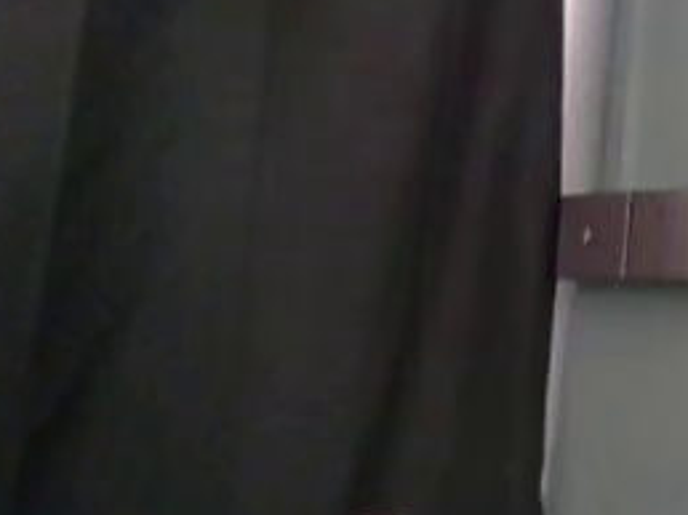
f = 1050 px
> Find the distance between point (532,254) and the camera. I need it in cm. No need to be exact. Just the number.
104
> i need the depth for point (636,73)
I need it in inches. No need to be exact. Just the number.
41
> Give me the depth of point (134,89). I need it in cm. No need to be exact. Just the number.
90
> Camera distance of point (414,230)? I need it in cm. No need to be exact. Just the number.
102
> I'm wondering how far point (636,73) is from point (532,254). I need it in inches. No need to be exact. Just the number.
8
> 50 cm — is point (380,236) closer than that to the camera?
no
